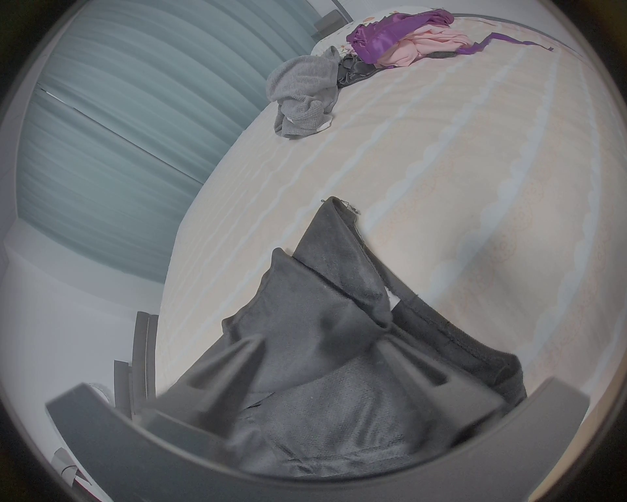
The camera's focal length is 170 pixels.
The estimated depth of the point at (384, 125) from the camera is 17.4 centimeters.
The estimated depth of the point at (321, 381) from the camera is 11.0 centimeters.
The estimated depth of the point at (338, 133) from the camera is 22.5 centimeters.
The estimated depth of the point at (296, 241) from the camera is 19.5 centimeters.
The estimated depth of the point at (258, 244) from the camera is 24.2 centimeters.
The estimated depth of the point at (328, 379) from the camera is 10.8 centimeters.
